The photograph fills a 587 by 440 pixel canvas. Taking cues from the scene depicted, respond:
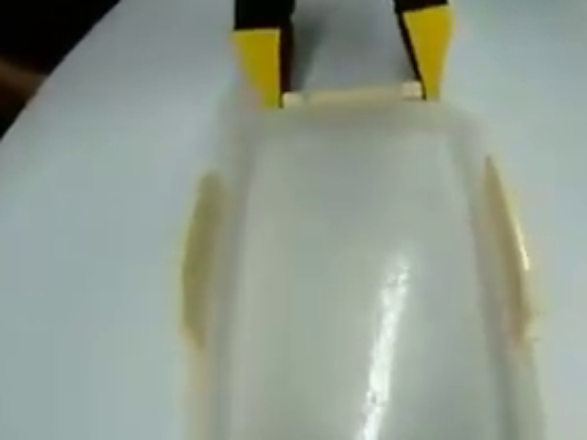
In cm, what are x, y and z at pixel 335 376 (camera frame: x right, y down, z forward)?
(1.3, 5.0, 13.4)

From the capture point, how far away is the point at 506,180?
17.5 cm

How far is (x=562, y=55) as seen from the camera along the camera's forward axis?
0.242 meters

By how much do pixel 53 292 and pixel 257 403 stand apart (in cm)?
10.9

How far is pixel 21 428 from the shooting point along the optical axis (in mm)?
138

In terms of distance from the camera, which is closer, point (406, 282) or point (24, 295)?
point (406, 282)

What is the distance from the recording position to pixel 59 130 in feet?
0.828

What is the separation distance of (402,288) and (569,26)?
276 mm

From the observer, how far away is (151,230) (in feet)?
0.603

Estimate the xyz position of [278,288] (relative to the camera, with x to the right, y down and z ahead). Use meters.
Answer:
(-0.005, 0.024, 0.156)

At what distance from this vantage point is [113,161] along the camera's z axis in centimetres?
21.8

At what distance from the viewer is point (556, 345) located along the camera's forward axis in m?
0.128

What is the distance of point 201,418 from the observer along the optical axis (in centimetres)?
13.1

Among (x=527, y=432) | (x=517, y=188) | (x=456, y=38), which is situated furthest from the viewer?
(x=456, y=38)

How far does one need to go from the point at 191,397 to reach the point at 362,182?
10.8 cm

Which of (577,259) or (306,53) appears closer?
(577,259)

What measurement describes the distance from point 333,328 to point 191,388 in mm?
53

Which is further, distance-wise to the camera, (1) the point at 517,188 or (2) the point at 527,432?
(1) the point at 517,188

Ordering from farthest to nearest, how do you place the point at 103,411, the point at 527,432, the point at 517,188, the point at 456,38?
1. the point at 456,38
2. the point at 517,188
3. the point at 103,411
4. the point at 527,432

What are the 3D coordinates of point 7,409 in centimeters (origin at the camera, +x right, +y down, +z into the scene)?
(-12.3, 6.7, 14.4)

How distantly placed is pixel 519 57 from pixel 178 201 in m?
0.213

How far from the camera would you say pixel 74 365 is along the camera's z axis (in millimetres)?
151

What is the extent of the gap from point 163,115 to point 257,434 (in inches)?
6.96
